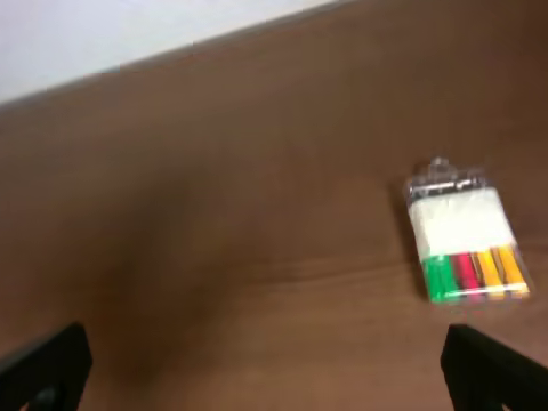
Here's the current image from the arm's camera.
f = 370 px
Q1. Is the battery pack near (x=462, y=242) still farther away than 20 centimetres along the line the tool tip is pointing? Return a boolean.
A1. False

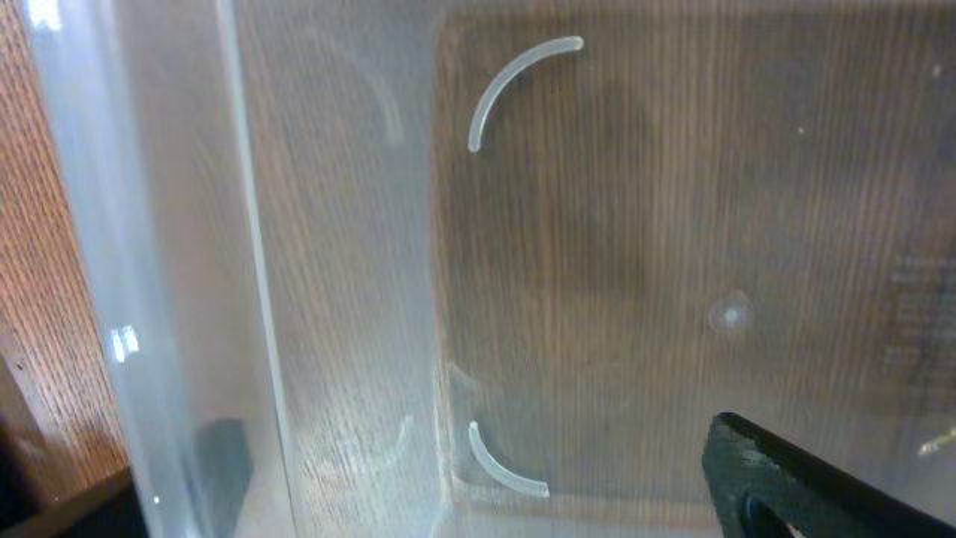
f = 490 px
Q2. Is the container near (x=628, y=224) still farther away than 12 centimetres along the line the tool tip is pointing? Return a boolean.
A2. False

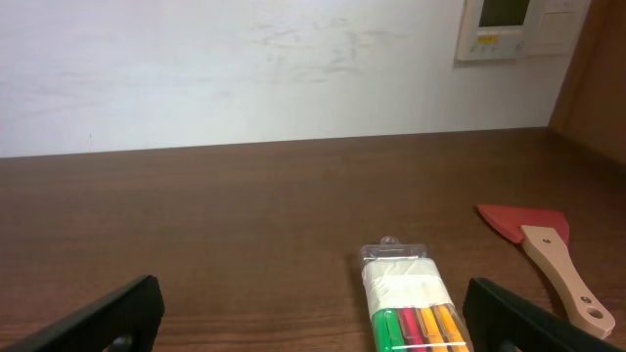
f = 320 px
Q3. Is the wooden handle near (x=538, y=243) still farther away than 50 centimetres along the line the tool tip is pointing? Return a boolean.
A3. False

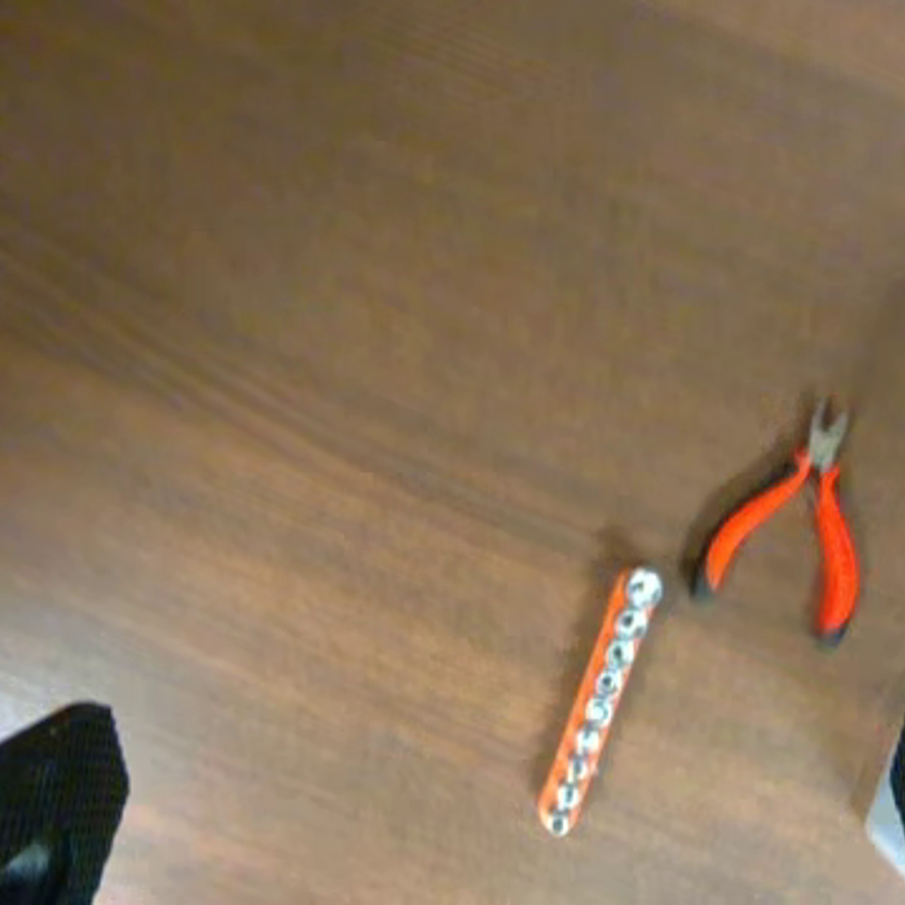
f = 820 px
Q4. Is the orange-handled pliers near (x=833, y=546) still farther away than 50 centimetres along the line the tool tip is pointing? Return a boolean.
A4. False

